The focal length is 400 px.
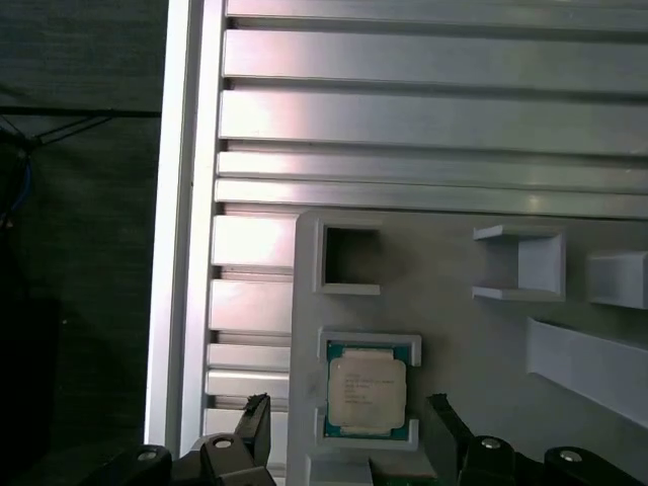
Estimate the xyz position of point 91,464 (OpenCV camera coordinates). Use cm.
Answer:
(-61.9, 58.3, 106.7)

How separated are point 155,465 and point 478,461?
0.079 meters

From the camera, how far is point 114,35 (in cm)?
113.5

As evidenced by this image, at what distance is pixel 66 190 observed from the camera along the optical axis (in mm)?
1102

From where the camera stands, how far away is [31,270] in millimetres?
1088

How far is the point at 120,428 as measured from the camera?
3.498 feet

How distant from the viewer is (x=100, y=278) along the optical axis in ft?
3.555

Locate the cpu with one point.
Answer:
(367,394)

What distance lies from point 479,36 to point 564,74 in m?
0.058

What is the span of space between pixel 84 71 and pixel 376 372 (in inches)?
50.69

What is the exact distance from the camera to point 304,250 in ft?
0.797

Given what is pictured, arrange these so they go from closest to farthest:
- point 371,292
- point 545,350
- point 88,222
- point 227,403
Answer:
point 371,292 < point 545,350 < point 227,403 < point 88,222

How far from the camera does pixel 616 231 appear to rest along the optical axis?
242 millimetres

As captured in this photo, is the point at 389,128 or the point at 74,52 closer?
the point at 389,128

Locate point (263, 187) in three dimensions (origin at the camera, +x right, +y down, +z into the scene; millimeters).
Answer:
(-36, -37, 252)

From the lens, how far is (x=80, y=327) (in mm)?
1076

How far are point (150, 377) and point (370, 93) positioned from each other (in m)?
0.225

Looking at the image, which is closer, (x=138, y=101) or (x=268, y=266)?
(x=268, y=266)
